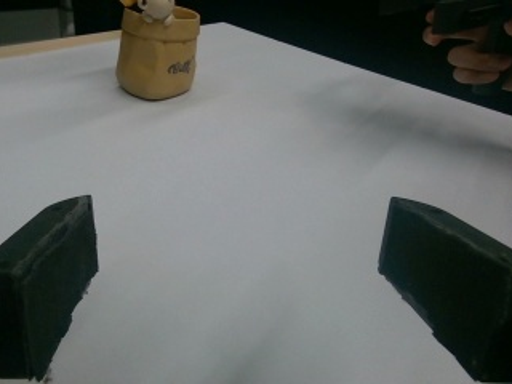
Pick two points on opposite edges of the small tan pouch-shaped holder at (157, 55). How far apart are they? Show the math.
Physical span ≈ 7.4 cm
Opposite edges: (120, 49), (195, 55)
Apparent span = √((195 − 120)² + (55 − 49)²) = 75 px
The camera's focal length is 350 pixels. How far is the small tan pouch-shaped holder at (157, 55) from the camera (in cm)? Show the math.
Depth = focal length × physical span / apparent span = 350 × 7.4 / 75 = 34.5 cm
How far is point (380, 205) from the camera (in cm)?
27.2
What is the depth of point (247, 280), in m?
0.196
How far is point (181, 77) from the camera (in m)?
0.356
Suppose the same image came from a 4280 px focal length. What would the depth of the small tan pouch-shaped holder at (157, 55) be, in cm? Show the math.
Depth = focal length × physical span / apparent span = 4280 × 7.4 / 75 = 422.3 cm
